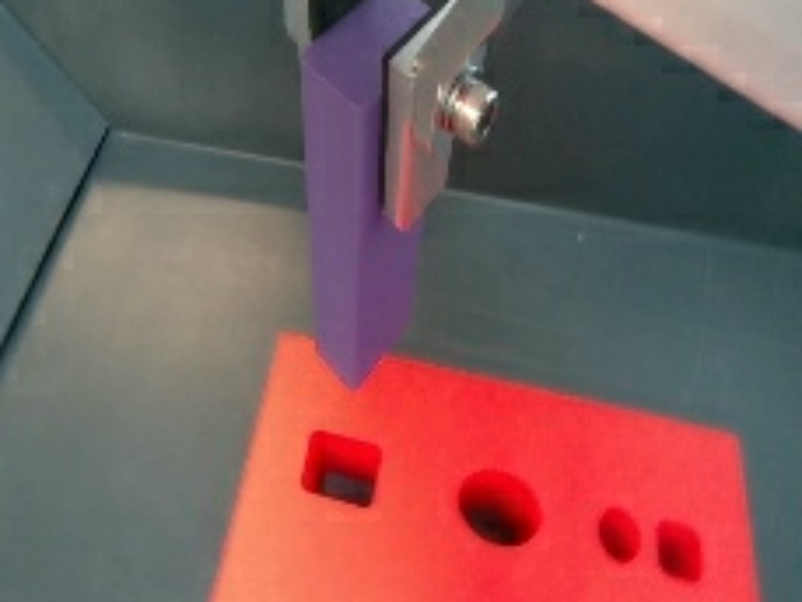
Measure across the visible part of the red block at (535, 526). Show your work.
Actual size: about 23.1 cm
Edge pixels: (232, 526), (747, 526)
Size in pixels = 747 - 232 = 515 px
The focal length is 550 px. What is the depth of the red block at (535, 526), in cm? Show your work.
Depth = focal length * actual size / size in pixels = 550 * 23.1 / 515 = 24.7 cm
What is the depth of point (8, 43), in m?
0.398
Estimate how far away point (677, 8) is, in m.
0.064
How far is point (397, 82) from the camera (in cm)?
11.9
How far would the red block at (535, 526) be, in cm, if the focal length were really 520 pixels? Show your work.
Depth = focal length * actual size / size in pixels = 520 * 23.1 / 515 = 23.3 cm
